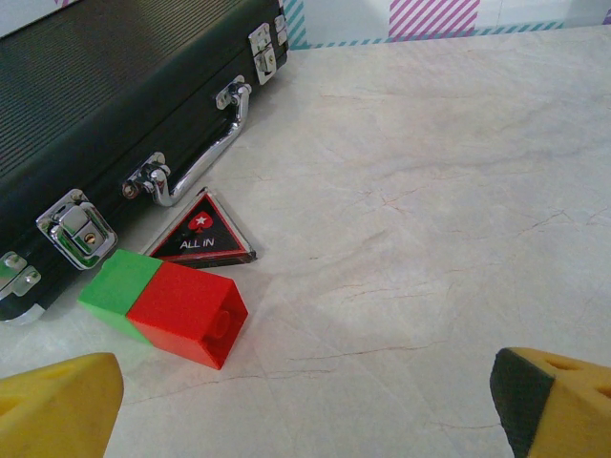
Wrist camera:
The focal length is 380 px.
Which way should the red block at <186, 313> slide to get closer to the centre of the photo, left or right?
Right
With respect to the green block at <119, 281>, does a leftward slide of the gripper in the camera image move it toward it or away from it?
Toward it
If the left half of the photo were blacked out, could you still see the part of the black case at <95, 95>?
No
